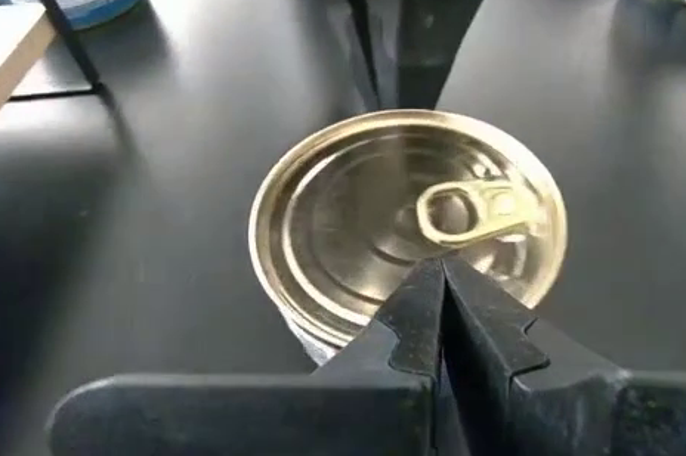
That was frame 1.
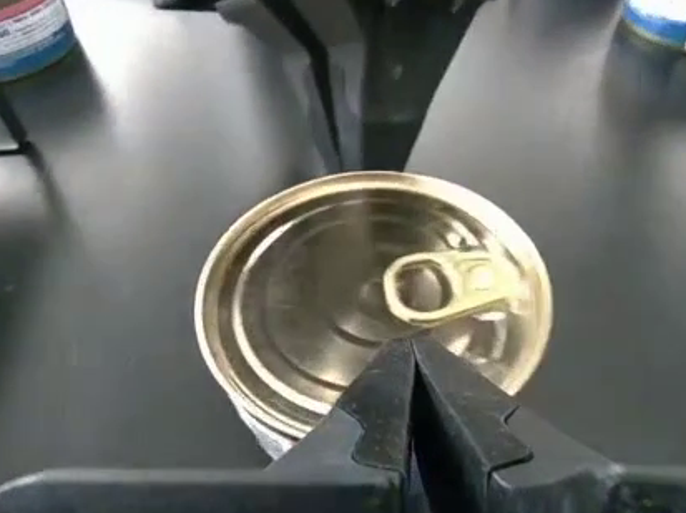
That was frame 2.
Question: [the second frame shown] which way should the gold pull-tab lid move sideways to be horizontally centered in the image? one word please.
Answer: left

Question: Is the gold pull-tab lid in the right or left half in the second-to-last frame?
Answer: right

